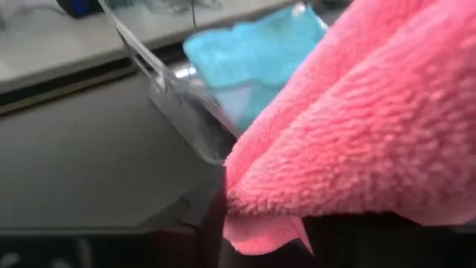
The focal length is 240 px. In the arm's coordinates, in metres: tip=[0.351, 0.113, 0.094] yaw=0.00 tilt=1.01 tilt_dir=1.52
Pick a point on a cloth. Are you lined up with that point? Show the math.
Cloth: at (298, 208)
Going straight down, the gripper lands at: (262, 178)
Error right in the picture: about 0.007 m
Error up in the picture: about -0.023 m
Picture right, in the arm's axes = (cos(yaw), sin(yaw)) = (cos(0.00), sin(0.00)) = (1.000, 0.000)
Picture up, in the arm's axes = (-sin(yaw), cos(yaw)) = (0.000, 1.000)
Move = error right * picture right + error up * picture up = 0.007 * (1.000, 0.000) + (-0.023) * (0.000, 1.000) = (0.007, -0.023) m
Target = tip + move = (0.351, 0.113) + (0.007, -0.023) = (0.358, 0.090) m
Length of the move = sqrt(0.007^2 + (-0.023)^2) = 0.024 m
Lined up (within 0.02 m)? 0.024 >= 0.02, so no
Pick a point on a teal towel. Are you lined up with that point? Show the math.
Teal towel: at (245, 51)
Going straight down, the gripper lands at: (262, 178)
Error right in the picture: about 0.000 m
Error up in the picture: about 0.183 m
Picture right, in the arm's axes = (cos(yaw), sin(yaw)) = (cos(0.00), sin(0.00)) = (1.000, 0.000)
Picture up, in the arm's axes = (-sin(yaw), cos(yaw)) = (0.000, 1.000)
Move = error right * picture right + error up * picture up = 0.000 * (1.000, 0.000) + 0.183 * (0.000, 1.000) = (0.000, 0.183) m
Target = tip + move = (0.351, 0.113) + (0.000, 0.183) = (0.351, 0.296) m
Length of the move = sqrt(0.000^2 + 0.183^2) = 0.183 m
Lined up (within 0.02 m)? 0.183 >= 0.02, so no
